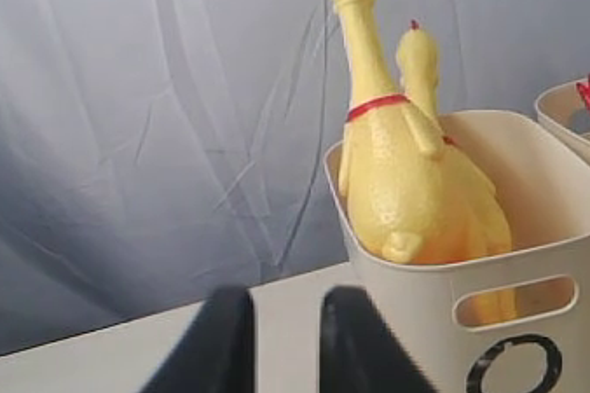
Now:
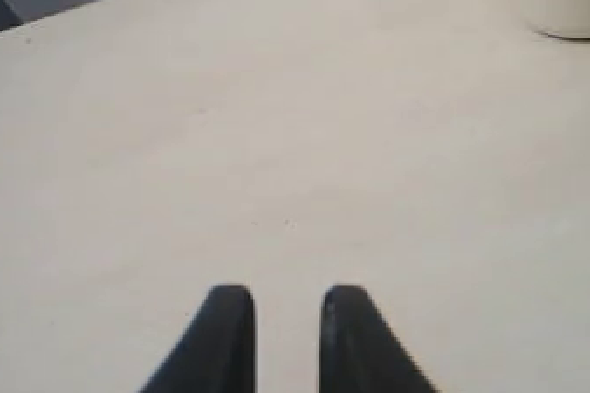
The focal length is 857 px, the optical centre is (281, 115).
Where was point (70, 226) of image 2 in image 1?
out of view
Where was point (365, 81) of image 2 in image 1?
out of view
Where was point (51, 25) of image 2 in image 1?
[2, 367]
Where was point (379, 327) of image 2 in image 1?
on the gripper
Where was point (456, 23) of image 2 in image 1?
out of view
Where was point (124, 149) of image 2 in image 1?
out of view
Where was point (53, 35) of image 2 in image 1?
[4, 379]
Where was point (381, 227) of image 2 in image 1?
out of view
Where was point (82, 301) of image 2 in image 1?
out of view
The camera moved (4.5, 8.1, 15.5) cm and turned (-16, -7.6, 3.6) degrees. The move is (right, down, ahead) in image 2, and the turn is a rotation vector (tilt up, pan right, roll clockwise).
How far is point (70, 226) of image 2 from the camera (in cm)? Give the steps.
In image 1: out of view, so can't triangulate
Depth by eye ≈ 45.1 cm
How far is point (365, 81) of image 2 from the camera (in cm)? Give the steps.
In image 1: out of view, so can't triangulate
Depth by eye ≈ 47.9 cm
